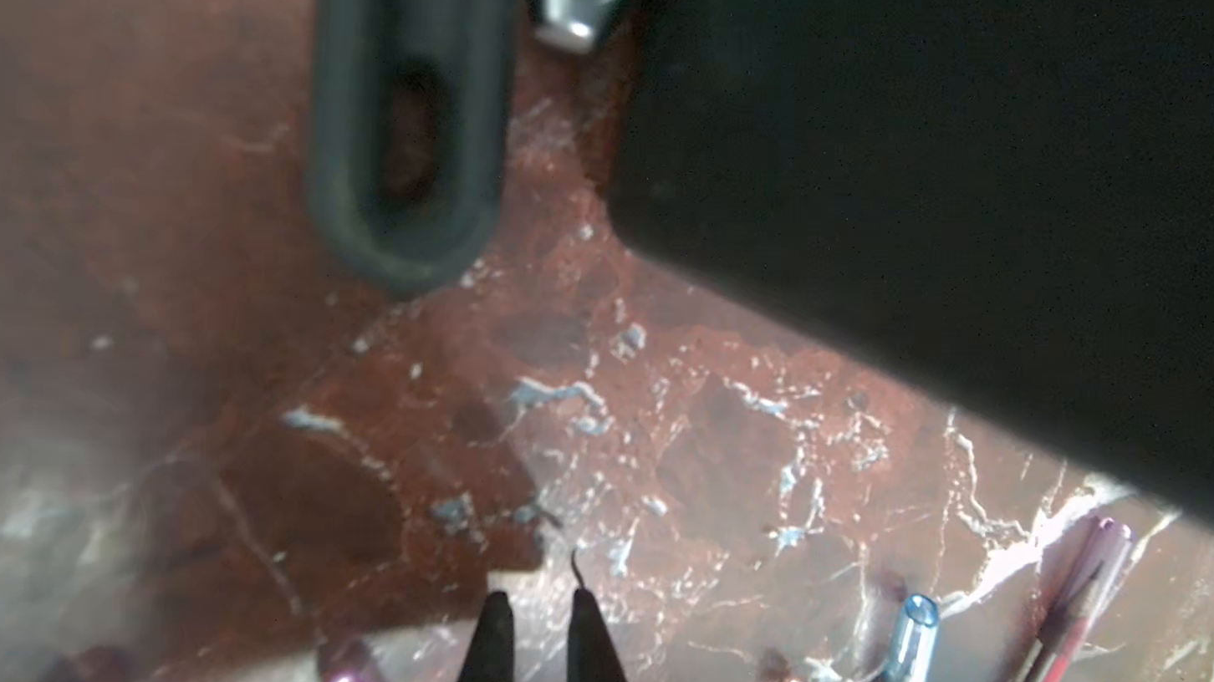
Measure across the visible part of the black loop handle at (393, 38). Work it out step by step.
Real size ≈ 2.0 cm
Edges: (317, 32), (512, 48)
Size in the image = sqrt((512 - 317)^2 + (48 - 32)^2) = 196 px
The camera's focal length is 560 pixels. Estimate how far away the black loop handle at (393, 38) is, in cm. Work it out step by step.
Depth = focal length * real size / size in the image = 560 * 2.0 / 196 = 5.7 cm
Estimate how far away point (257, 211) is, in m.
0.071
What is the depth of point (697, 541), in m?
0.117
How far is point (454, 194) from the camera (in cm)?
6.5
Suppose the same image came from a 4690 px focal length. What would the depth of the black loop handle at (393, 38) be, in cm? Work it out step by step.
Depth = focal length * real size / size in the image = 4690 * 2.0 / 196 = 47.9 cm
